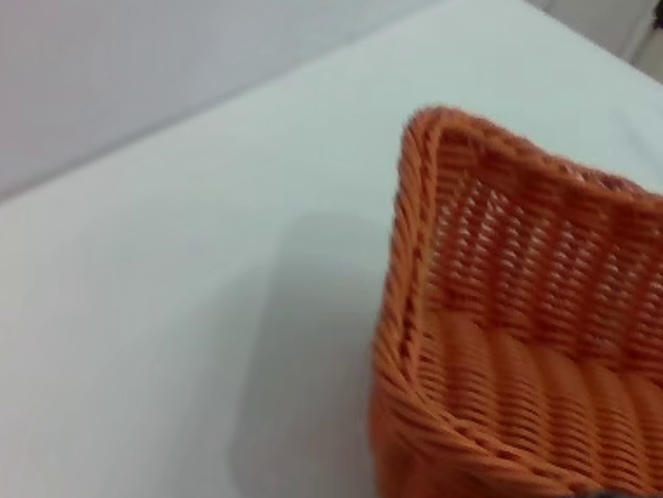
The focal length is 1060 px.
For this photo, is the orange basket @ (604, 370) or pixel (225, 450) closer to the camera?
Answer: Pixel (225, 450) is nearer.
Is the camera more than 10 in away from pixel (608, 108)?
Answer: yes
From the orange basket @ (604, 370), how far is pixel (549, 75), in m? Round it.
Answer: Straight line: 0.29 m.
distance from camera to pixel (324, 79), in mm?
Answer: 622 mm from the camera.
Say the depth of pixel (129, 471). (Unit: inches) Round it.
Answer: Around 15 in.
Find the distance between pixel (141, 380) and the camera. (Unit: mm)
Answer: The camera is 413 mm from pixel (141, 380).
